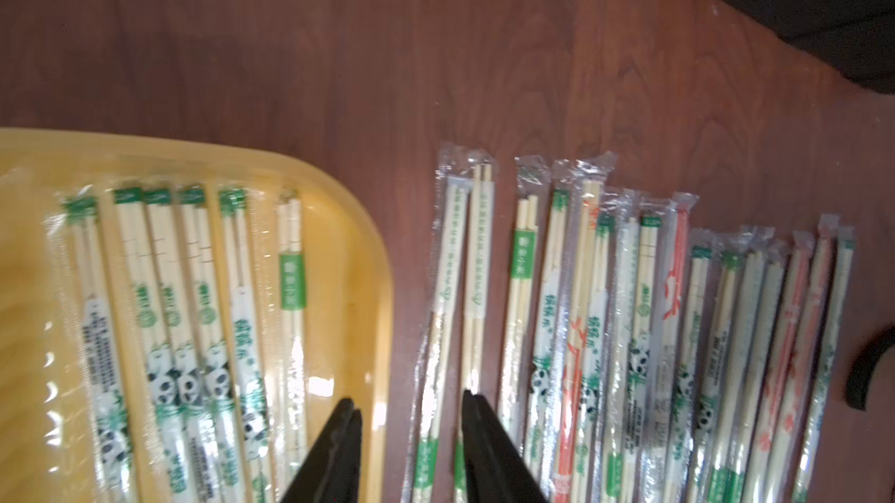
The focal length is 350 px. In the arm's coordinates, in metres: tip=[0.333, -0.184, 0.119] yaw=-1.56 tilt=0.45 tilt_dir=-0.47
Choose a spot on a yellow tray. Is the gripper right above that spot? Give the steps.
Yellow tray: pixel (2, 424)
Going straight down, the gripper lands at: (377, 283)
Offset right in the image ≈ -0.163 m
Offset up in the image ≈ -0.042 m
Image right, in the arm's axes = (cos(yaw), sin(yaw)) = (cos(-1.56), sin(-1.56)) = (0.011, -1.000)
Image up, in the arm's axes = (-sin(yaw), cos(yaw)) = (1.000, 0.011)
Move = offset right × image right + offset up × image up = -0.163 × (0.011, -1.000) + (-0.042) × (1.000, 0.011) = (-0.044, 0.163) m
New position = tip + move = (0.333, -0.184) + (-0.044, 0.163) = (0.289, -0.021) m
Distance to move = √((-0.044)² + 0.163²) = 0.169 m
Lined up (within 0.02 m)? 0.169 ≥ 0.02, so no
